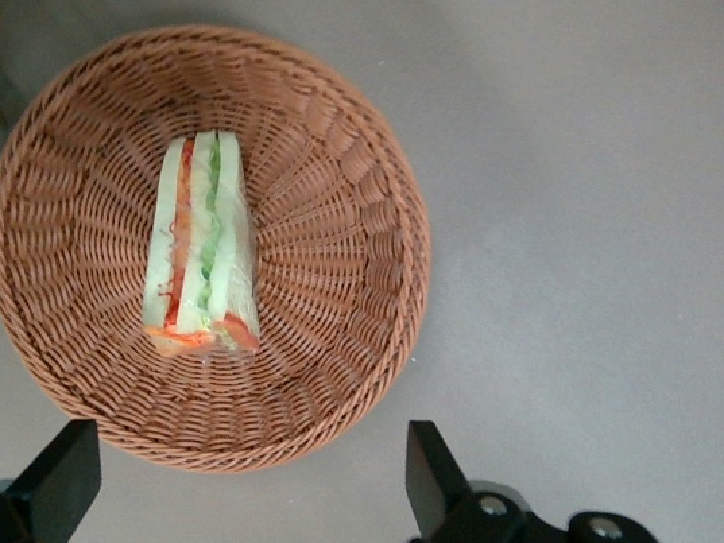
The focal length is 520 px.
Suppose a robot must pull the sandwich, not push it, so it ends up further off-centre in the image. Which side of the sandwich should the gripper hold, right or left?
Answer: left
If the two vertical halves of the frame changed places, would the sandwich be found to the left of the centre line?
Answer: no
